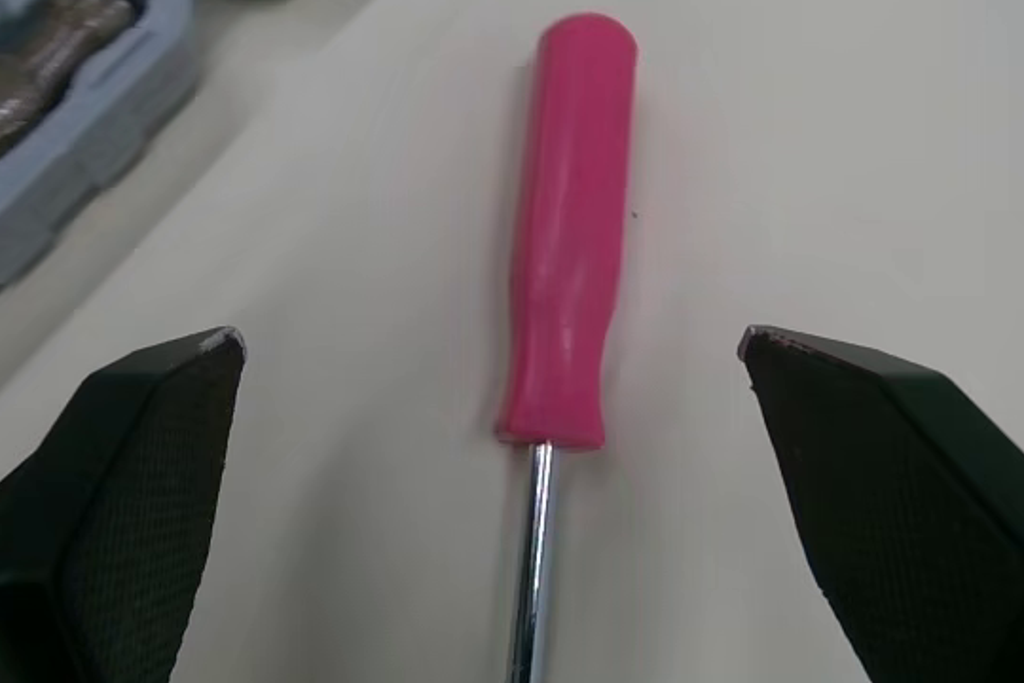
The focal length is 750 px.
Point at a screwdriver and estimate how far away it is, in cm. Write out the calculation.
Position in the image: (571, 300)
Edge pixels: (511, 369), (600, 378)
Span in pixels = sqrt((600 - 511)**2 + (378 - 369)**2) = 89 px
Real span ~ 1.5 cm
Depth = focal length * real span / span in pixels = 750 * 1.5 / 89 = 12.6 cm
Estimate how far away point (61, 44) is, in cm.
13.8
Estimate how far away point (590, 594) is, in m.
0.121
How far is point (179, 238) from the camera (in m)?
0.138
